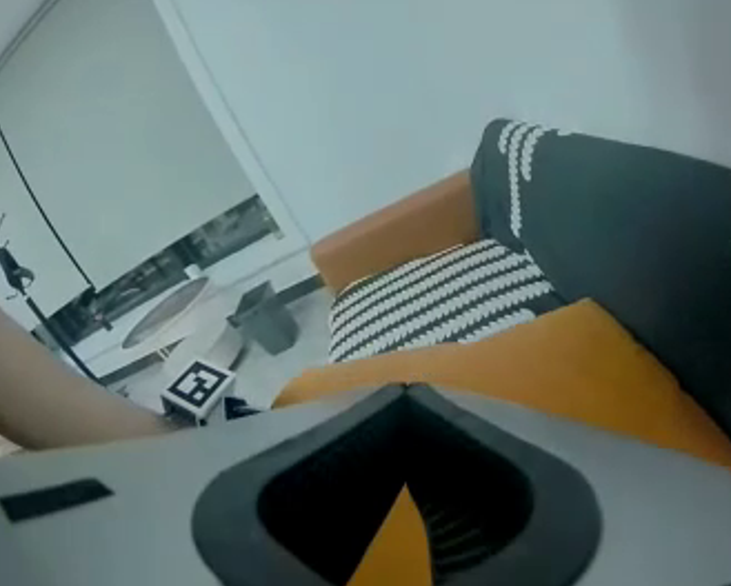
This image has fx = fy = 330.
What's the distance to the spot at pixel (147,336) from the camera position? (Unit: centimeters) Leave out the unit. 147.4
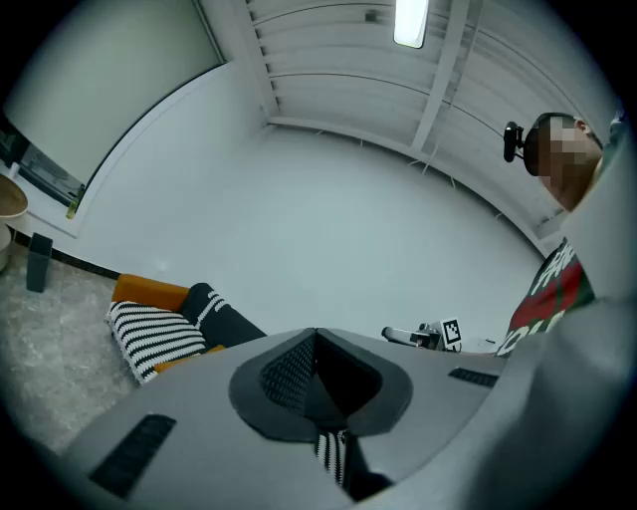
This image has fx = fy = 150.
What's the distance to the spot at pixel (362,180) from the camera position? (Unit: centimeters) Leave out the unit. 127.7
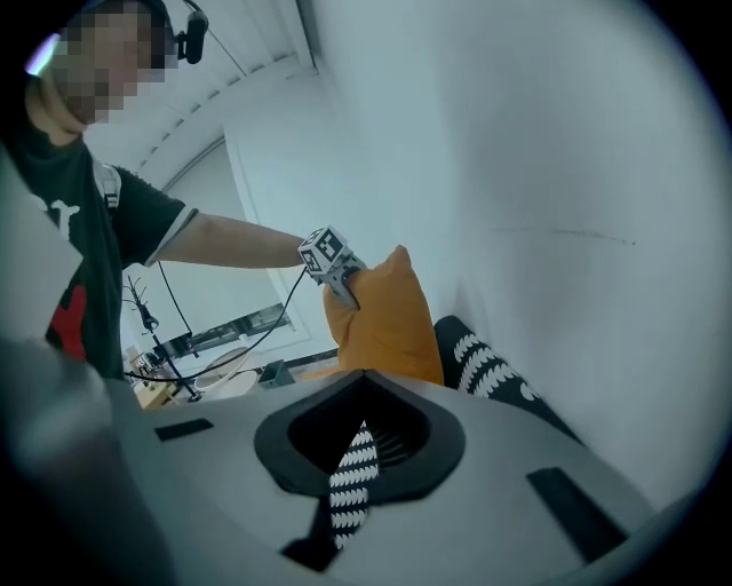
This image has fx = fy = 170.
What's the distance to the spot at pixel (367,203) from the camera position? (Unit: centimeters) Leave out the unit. 117.5
